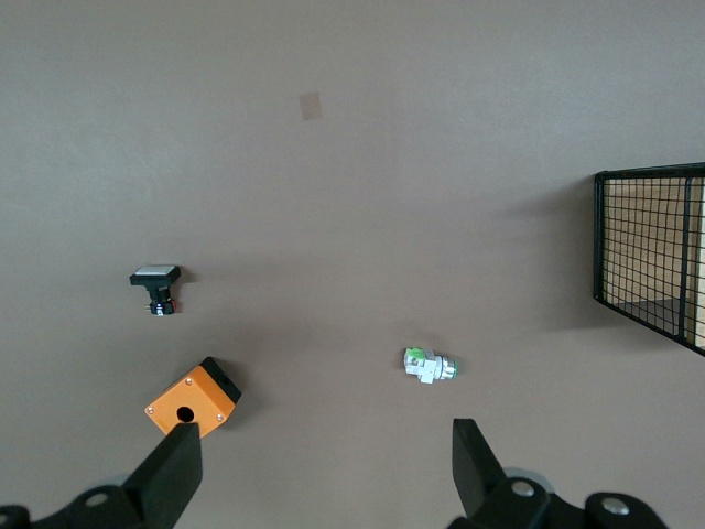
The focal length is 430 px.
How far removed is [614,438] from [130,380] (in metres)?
0.66

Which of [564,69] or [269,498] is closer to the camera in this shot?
[564,69]

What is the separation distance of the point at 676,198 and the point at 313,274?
0.39 metres

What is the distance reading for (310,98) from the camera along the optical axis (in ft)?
1.64

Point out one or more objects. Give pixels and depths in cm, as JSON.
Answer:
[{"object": "black square-faced button", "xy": [155, 287], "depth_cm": 52.1}, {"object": "white-and-green button", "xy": [431, 365], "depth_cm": 52.7}, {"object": "orange box", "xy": [193, 398], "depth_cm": 51.4}]

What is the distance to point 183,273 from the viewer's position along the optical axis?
54.9cm

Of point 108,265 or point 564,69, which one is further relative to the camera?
point 108,265

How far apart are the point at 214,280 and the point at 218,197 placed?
0.11m

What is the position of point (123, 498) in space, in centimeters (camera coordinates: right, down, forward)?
(-5.7, 5.7, 10.4)

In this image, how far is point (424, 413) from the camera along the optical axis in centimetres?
57.7

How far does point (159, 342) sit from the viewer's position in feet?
1.87

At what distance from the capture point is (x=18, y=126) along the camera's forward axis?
1.698 ft

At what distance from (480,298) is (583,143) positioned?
219mm

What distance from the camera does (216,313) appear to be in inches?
21.97

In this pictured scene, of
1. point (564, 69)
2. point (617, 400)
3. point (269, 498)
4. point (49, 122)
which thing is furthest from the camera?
point (269, 498)

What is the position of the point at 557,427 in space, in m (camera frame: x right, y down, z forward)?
(0.273, 0.213, 0.574)

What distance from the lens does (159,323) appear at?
56.4cm

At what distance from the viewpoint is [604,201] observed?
50.0cm
